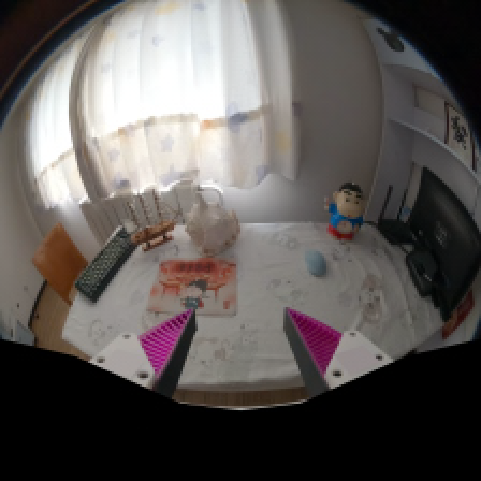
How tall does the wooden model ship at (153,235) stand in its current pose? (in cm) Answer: Roughly 8.3 cm
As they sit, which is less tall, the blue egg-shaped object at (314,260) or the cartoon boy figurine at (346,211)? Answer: The blue egg-shaped object
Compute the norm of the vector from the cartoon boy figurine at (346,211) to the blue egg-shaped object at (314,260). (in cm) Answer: Roughly 20.7 cm
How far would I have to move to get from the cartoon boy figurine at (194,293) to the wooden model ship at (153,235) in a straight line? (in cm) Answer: Roughly 26.9 cm
